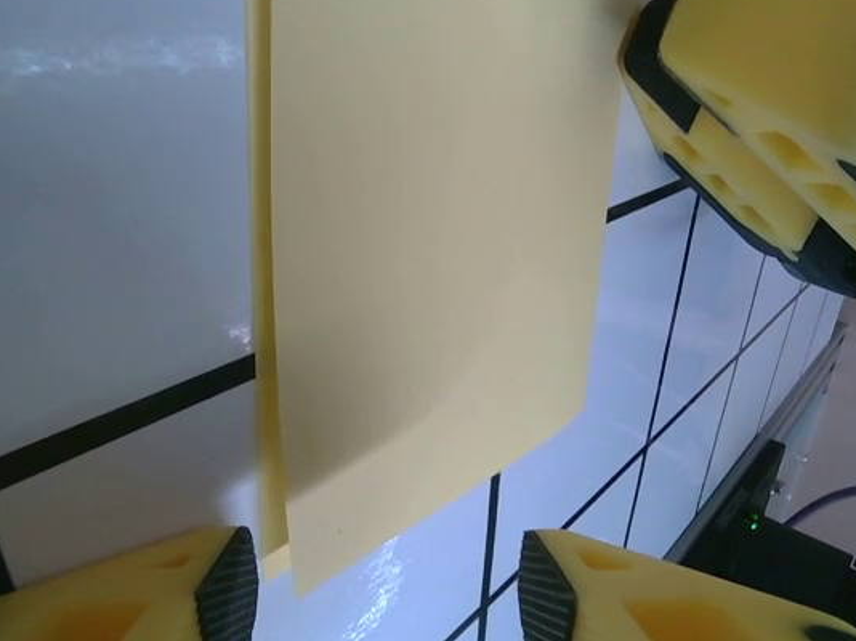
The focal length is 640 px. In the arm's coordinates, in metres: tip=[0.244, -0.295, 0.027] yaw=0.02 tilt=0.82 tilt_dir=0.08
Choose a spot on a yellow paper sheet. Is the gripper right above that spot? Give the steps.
Yellow paper sheet: pixel (436, 154)
Spot straight below the gripper: (309, 502)
Gap right in the picture ~ 0.029 m
Gap up in the picture ~ 0.052 m
Picture right, in the arm's axes = (cos(yaw), sin(yaw)) = (cos(0.02), sin(0.02)) = (1.000, 0.020)
Picture up, in the arm's axes = (-sin(yaw), cos(yaw)) = (-0.020, 1.000)
Move = gap right * picture right + gap up * picture up = 0.029 * (1.000, 0.020) + 0.052 * (-0.020, 1.000) = (0.028, 0.053) m
New position = tip + move = (0.244, -0.295) + (0.028, 0.053) = (0.272, -0.242) m
Length of the move = sqrt(0.028**2 + 0.053**2) = 0.060 m
Lined up (within 0.02 m)? 0.060 >= 0.02, so no
